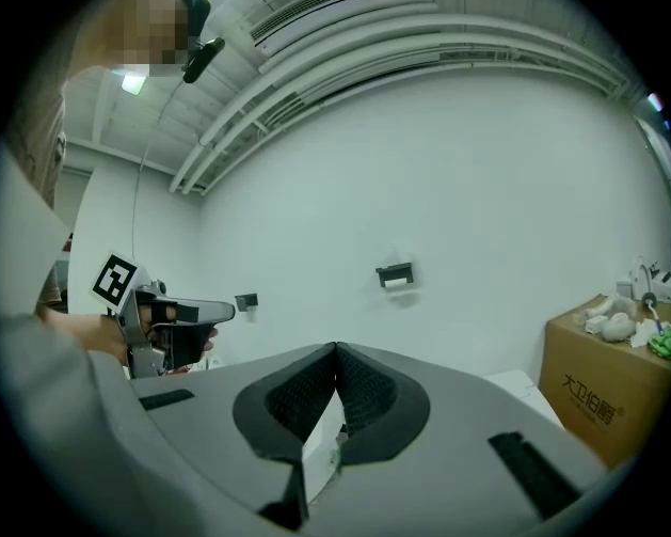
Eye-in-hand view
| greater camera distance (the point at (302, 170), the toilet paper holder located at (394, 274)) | the point at (302, 170) |
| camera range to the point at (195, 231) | 1.686m |
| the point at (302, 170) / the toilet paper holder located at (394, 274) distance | 1.005m |
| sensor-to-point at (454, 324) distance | 0.684m |
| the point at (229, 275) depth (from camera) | 1.390m |
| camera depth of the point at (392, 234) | 0.839m |
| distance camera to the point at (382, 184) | 0.866m |
